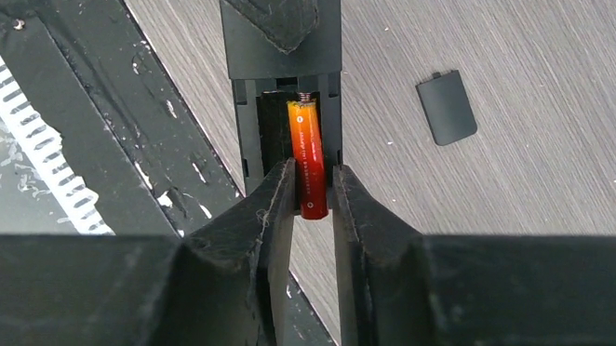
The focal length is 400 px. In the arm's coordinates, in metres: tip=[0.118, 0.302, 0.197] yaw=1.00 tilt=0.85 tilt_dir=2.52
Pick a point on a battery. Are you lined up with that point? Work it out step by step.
Battery: at (302, 109)
Going straight down, the gripper lands at: (312, 170)
Error right in the picture ≈ -0.004 m
Error up in the picture ≈ 0.023 m
Picture right, in the arm's axes = (cos(yaw), sin(yaw)) = (cos(1.00), sin(1.00)) = (0.540, 0.841)
Picture up, in the arm's axes = (-sin(yaw), cos(yaw)) = (-0.841, 0.540)
Move = error right · picture right + error up · picture up = -0.004 · (0.540, 0.841) + 0.023 · (-0.841, 0.540) = (-0.022, 0.009) m
Target = tip + move = (0.118, 0.302) + (-0.022, 0.009) = (0.096, 0.311) m
Distance to move = √((-0.022)² + 0.009²) = 0.024 m
Lined up (within 0.02 m)? 0.024 ≥ 0.02, so no
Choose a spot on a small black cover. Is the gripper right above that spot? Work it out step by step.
Small black cover: at (442, 91)
Going straight down, the gripper lands at: (312, 170)
Error right in the picture ≈ 0.116 m
Error up in the picture ≈ 0.039 m
Picture right, in the arm's axes = (cos(yaw), sin(yaw)) = (cos(1.00), sin(1.00)) = (0.540, 0.841)
Picture up, in the arm's axes = (-sin(yaw), cos(yaw)) = (-0.841, 0.540)
Move = error right · picture right + error up · picture up = 0.116 · (0.540, 0.841) + 0.039 · (-0.841, 0.540) = (0.030, 0.119) m
Target = tip + move = (0.118, 0.302) + (0.030, 0.119) = (0.148, 0.421) m
Distance to move = √(0.030² + 0.119²) = 0.123 m
Lined up (within 0.02 m)? 0.123 ≥ 0.02, so no
